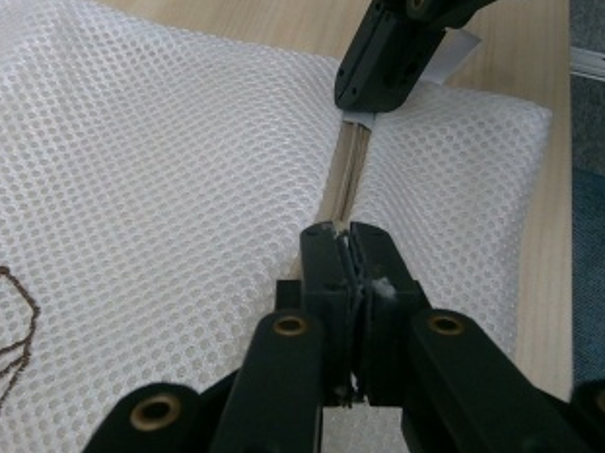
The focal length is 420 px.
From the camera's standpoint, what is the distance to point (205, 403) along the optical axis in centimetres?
6.0

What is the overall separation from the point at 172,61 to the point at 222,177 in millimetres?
62

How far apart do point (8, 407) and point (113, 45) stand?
0.14m

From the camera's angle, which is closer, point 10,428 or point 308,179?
point 10,428

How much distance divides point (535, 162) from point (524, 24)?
9.0 centimetres

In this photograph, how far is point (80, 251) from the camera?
0.472ft

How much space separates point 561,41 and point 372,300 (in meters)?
0.19

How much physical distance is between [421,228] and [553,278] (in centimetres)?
5.2

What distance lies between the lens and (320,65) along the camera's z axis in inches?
7.05

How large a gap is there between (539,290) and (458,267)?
0.108 ft

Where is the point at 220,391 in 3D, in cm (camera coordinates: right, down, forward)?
(-1.3, 2.6, 6.5)

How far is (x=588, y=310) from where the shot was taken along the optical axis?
0.20m

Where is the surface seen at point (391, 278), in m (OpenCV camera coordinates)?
(0.017, 0.010, 0.079)

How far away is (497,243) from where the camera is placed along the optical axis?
5.69 inches

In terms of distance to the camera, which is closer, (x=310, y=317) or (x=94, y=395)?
(x=310, y=317)

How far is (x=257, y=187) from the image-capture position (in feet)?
0.51

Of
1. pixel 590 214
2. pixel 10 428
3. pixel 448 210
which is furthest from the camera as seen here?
pixel 590 214

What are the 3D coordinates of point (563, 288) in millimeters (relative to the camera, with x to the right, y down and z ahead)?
(92, 22, 148)

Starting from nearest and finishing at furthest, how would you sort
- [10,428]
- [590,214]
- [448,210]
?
[10,428] → [448,210] → [590,214]

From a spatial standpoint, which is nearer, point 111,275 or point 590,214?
point 111,275

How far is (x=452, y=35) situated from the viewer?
0.600ft

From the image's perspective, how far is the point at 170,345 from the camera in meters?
0.13

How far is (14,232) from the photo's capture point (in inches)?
5.71
